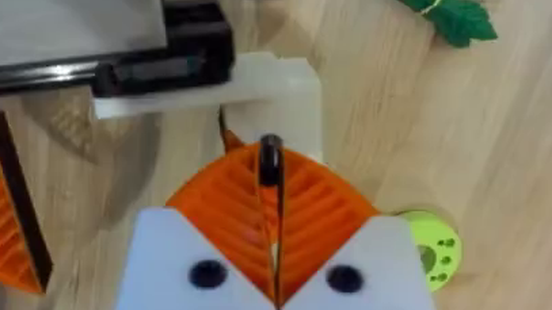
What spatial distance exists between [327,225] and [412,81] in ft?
0.870

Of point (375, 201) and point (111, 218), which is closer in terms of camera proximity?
point (111, 218)

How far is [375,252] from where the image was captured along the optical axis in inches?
5.87

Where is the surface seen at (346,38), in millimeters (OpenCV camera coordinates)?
(53, -88, 375)

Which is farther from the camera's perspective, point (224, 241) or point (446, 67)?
point (446, 67)

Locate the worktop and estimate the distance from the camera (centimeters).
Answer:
[535, 184], 46.3 centimeters

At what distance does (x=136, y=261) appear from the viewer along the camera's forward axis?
141mm

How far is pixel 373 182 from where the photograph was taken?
1.424ft

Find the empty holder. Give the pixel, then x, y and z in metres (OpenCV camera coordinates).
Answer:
[235, 84], at (-0.015, -0.026, 0.184)

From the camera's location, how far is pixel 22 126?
0.366 meters

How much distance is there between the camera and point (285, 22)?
14.29 inches

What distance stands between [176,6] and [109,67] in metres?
0.053

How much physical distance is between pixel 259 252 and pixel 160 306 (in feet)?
0.129

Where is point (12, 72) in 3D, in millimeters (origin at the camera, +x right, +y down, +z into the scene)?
(-88, -28, 165)

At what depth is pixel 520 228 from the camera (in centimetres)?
48.3

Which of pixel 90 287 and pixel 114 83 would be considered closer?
pixel 114 83

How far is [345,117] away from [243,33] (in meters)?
0.107

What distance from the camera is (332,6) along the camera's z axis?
363mm

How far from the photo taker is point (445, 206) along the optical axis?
1.502 feet
